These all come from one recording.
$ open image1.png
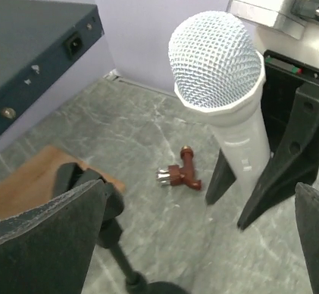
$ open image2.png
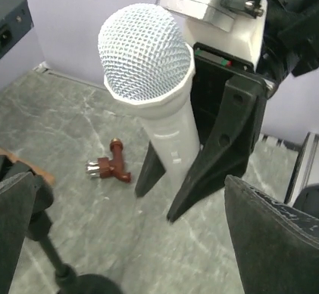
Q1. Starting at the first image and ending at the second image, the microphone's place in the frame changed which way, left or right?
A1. left

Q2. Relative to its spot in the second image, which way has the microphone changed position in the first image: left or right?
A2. right

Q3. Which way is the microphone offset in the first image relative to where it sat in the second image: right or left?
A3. right

